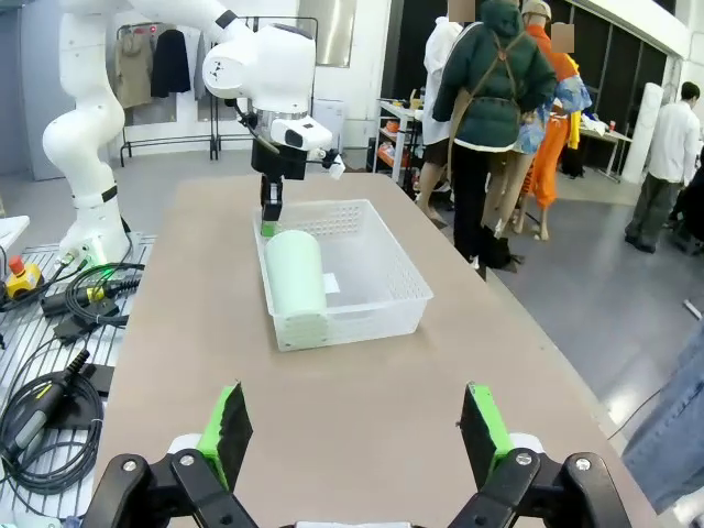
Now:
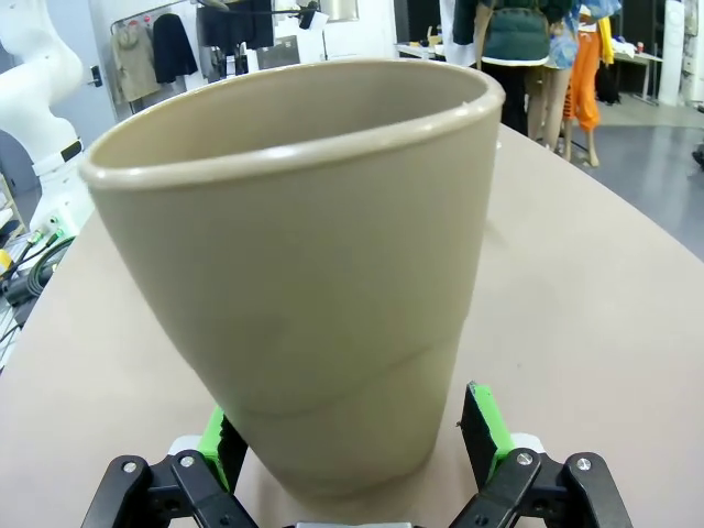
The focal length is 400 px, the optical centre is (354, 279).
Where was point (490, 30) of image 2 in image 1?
[466, 115]
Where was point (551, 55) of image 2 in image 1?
[518, 140]
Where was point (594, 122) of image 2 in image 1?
[550, 200]
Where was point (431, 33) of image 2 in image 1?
[414, 96]
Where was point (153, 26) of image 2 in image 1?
[157, 39]
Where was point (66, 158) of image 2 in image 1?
[105, 199]
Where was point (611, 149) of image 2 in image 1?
[563, 225]
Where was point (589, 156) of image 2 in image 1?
[540, 230]
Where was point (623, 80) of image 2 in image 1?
[589, 155]
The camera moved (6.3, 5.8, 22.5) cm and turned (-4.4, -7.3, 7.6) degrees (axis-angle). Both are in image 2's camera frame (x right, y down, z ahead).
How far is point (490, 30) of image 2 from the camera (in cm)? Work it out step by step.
Same point in image 1: (466, 115)
Lens distortion: too large to triangulate
Depth: about 140.4 cm
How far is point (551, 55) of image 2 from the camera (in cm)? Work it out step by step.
Same point in image 1: (518, 140)
Lens distortion: too large to triangulate
Depth: about 157.0 cm
